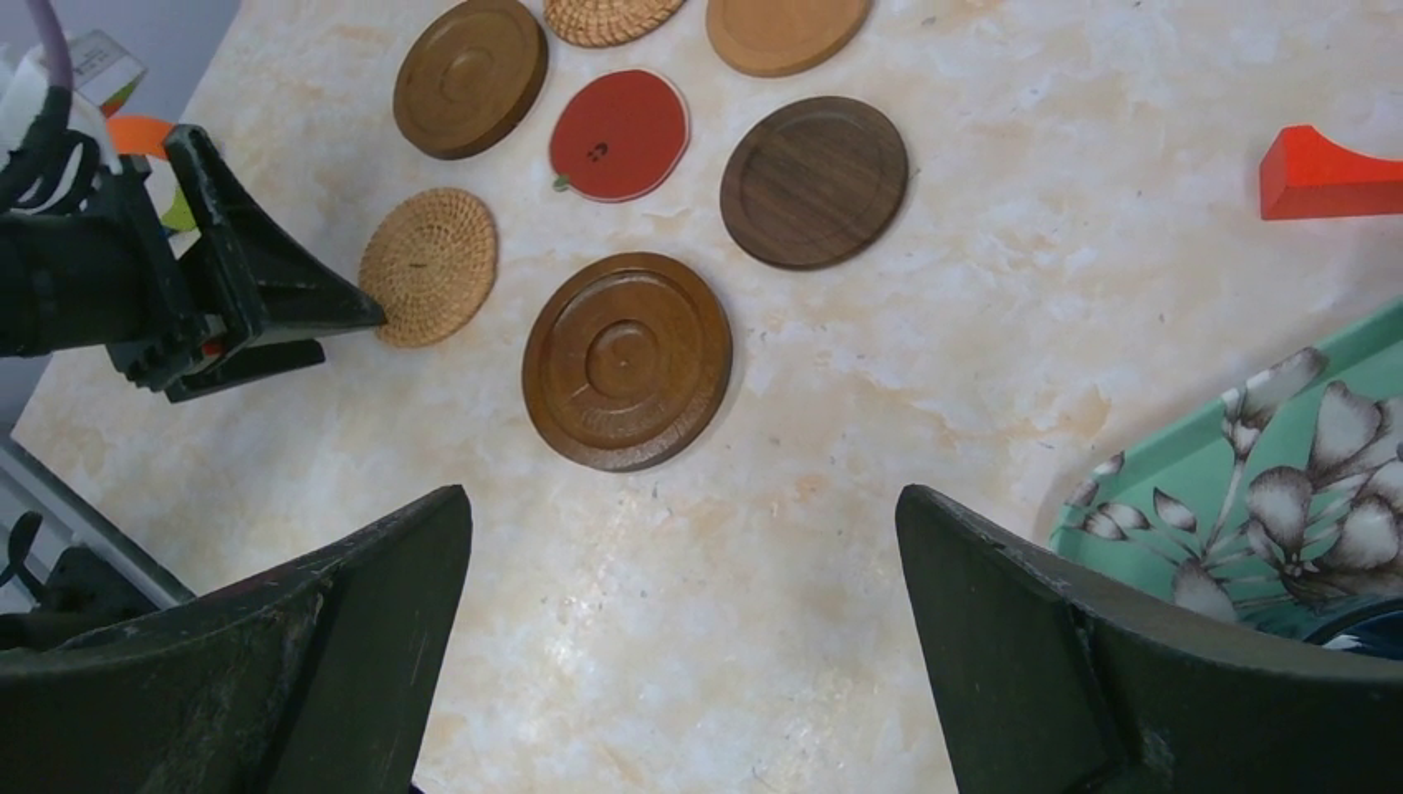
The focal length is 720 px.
Planning a pinch grasp on the brown coaster at x=626, y=368: how wide is it? Answer: About 10.9 centimetres, judging by the image.
which is nearer, the brown coaster at x=626, y=368 or the teal floral tray Answer: I'd say the teal floral tray.
